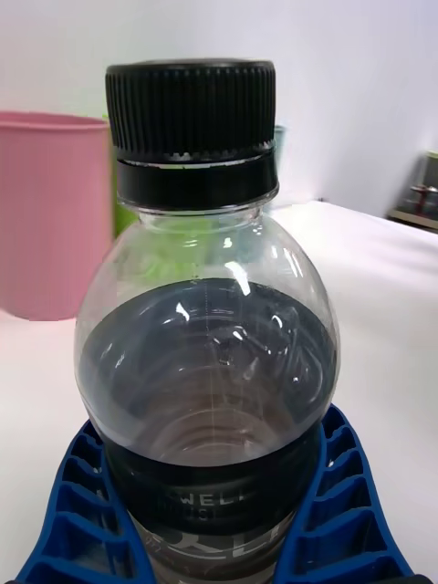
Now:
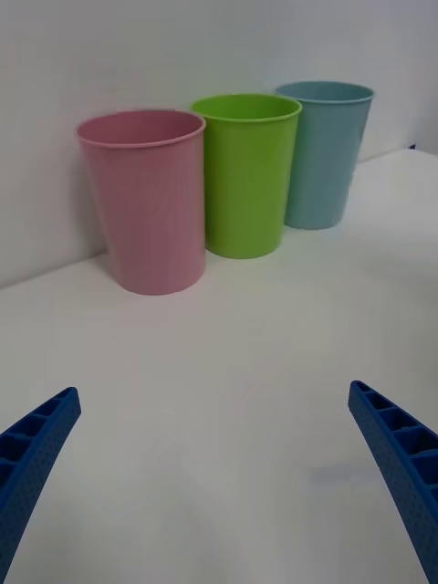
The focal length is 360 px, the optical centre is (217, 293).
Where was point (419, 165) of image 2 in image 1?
[329, 212]
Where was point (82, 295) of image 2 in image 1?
out of view
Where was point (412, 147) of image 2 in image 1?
[322, 199]
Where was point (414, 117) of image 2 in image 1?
[321, 172]
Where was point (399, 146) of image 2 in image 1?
[310, 197]
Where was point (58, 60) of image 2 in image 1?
out of view
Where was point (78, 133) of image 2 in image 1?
out of view
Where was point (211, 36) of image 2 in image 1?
[124, 56]
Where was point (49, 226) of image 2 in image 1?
out of view
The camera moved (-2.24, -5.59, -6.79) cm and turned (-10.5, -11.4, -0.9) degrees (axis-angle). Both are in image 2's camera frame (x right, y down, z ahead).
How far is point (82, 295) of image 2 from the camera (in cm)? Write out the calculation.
In image 1: out of view, so can't triangulate
Depth ~ 54.8 cm
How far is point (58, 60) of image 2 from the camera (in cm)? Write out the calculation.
In image 1: out of view, so can't triangulate
Depth ~ 44.8 cm
